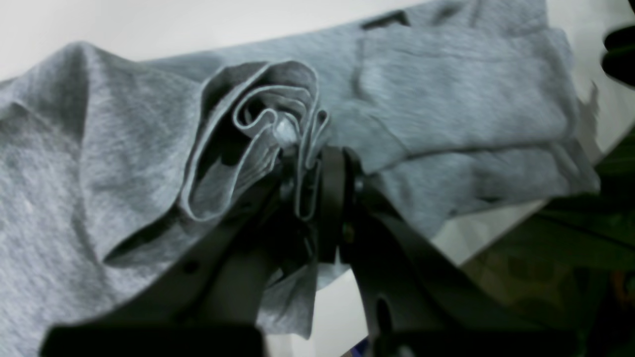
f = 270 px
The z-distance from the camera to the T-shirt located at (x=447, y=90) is 197 mm.
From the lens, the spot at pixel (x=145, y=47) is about 153 mm away.
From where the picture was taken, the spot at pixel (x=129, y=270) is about 132 mm away.
